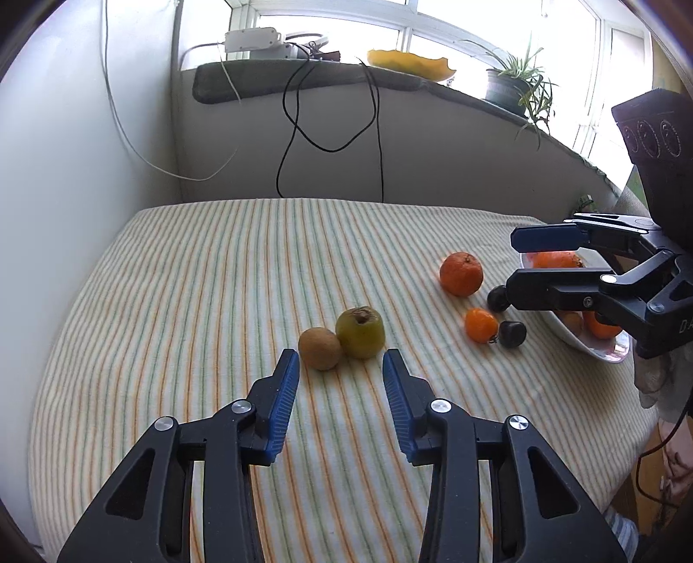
Query: How much larger is the depth of the point at <465, 230> than that of the point at <514, 364>?
A) 6 inches
B) 9 inches
Result: A)
Query: How much larger is the depth of the point at <203, 336> than that of the point at <404, 431>?
A) 3 inches
B) 6 inches
Result: A)
Query: How much larger is the depth of the point at <375, 112> than that of the point at <456, 324>?
A) 8 inches
B) 5 inches
Result: A)
Query: So is the point at <342, 361> further from the camera than 10 inches, would you say?
A) Yes
B) No
Result: B)
